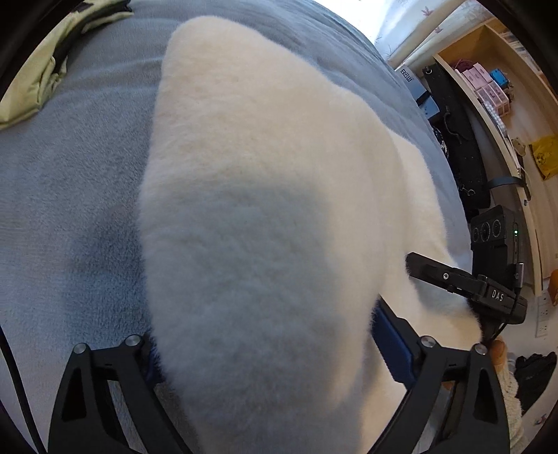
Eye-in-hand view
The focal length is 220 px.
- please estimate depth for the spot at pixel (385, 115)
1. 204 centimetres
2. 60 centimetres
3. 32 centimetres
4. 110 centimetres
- 3.
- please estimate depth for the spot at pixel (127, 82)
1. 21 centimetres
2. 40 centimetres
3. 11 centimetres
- 3.
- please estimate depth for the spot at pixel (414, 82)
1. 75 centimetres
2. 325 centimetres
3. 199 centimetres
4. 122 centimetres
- 1.
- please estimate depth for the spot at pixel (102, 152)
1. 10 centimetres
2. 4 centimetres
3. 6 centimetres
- 1.
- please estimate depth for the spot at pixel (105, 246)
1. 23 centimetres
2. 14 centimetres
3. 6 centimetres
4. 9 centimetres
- 4.
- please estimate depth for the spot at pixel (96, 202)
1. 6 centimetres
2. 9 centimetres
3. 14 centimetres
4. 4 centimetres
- 2.
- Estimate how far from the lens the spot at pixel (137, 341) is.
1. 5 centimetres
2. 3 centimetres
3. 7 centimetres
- 3.
